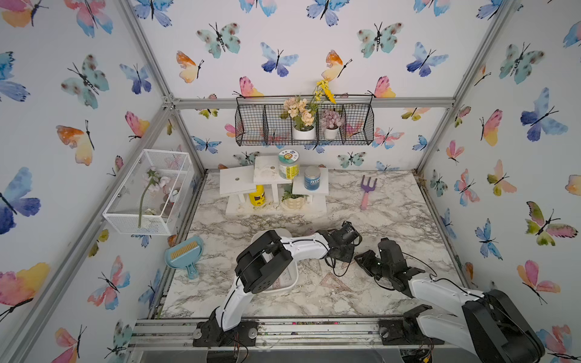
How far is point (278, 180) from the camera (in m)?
0.89
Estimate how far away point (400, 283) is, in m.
0.65
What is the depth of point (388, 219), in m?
1.05
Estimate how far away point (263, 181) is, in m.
0.89
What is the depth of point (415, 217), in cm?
105.1
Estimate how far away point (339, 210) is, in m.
1.08
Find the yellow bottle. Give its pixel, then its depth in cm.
(257, 198), 102.5 cm
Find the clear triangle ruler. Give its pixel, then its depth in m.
(315, 264), 0.908 m
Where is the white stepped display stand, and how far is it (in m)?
(258, 187), 0.979 m
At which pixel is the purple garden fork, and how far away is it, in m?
(367, 188), 1.164 m
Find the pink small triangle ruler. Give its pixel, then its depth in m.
(342, 286), 0.856 m
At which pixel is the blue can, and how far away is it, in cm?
(312, 173), 89.8 cm
